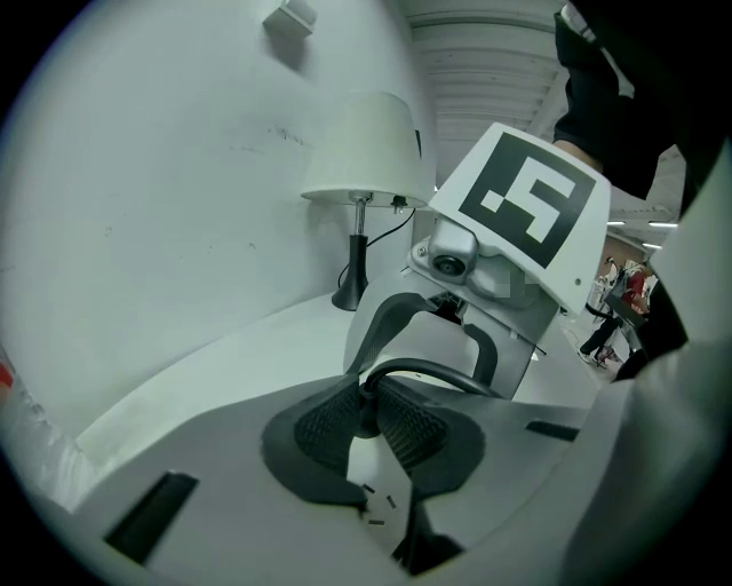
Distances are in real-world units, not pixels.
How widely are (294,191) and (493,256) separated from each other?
1.034ft

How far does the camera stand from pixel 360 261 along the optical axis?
1.062ft

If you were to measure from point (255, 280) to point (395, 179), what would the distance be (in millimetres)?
251

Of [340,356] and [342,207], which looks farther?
[342,207]

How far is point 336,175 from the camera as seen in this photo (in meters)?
0.19

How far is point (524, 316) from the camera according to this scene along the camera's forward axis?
0.07 m

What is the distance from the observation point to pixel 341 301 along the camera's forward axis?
1.074 ft

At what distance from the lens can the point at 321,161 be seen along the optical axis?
7.67 inches

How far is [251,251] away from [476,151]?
282mm

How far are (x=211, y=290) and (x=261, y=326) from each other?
0.09 metres

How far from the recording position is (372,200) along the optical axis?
0.935 ft

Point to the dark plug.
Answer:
[364, 402]

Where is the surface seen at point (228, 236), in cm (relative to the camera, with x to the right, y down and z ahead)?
(-18.9, -7.6, 19.1)

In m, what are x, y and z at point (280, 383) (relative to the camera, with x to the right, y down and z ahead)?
(-0.089, 0.094, 0.153)

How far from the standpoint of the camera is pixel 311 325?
0.26 metres

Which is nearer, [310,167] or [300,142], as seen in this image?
[310,167]

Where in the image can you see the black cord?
(440, 372)

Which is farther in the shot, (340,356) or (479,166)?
(340,356)

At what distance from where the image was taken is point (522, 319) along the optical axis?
76 mm
